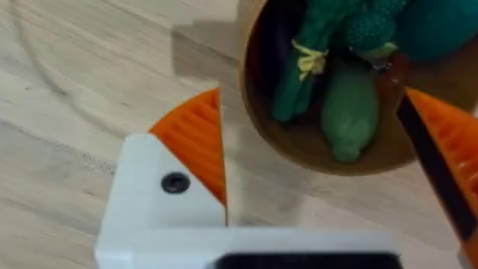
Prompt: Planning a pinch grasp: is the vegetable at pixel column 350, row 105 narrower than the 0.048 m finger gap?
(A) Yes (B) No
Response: A

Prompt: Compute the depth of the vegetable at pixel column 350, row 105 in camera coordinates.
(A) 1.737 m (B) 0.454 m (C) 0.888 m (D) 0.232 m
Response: D

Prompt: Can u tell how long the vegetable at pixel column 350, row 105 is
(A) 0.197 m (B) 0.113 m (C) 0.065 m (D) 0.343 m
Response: C

